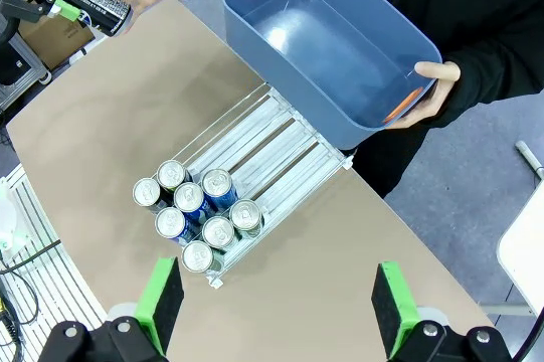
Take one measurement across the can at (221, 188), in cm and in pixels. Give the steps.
Real span ≈ 4.6 cm
Edges: (207, 194), (232, 184)
Span in the image = √((232 − 207)² + (194 − 184)²) = 27 px
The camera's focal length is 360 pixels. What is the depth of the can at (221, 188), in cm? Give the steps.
Distance from the camera = focal length × real span ÷ span in the image = 360 × 4.6 ÷ 27 = 61.3 cm
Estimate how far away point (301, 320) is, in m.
0.66
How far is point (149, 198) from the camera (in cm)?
61.0
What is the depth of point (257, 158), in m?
0.76
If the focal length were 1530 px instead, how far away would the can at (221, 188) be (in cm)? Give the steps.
Distance from the camera = focal length × real span ÷ span in the image = 1530 × 4.6 ÷ 27 = 260.7 cm
